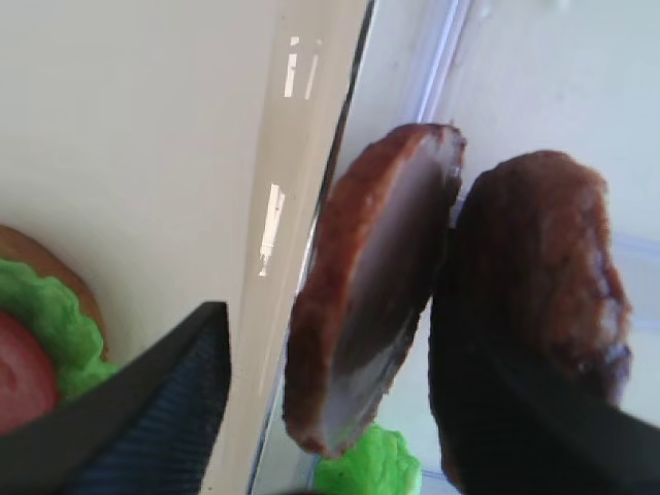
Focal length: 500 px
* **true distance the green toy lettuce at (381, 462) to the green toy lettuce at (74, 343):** 12.4cm.
